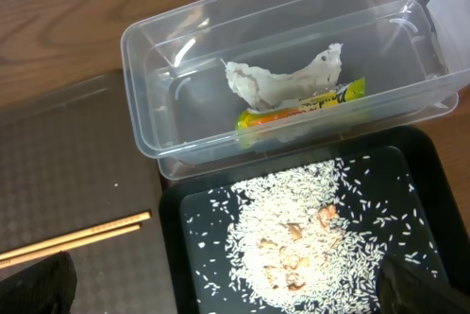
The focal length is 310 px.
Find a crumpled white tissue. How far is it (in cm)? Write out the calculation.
Pixel: (281, 78)
Edge pixels: (230, 89), (341, 70)
Size in pixels = √((341 - 230)² + (89 - 70)²) = 113 px
Actual size ≈ 11.9 cm
Depth = focal length · actual size / size in pixels = 310 · 11.9 / 113 = 32.6 cm
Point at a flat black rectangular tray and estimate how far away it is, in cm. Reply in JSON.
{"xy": [437, 285], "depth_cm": 7.2}
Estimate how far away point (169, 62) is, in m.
0.351
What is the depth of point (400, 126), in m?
0.295
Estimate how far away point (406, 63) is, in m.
0.338
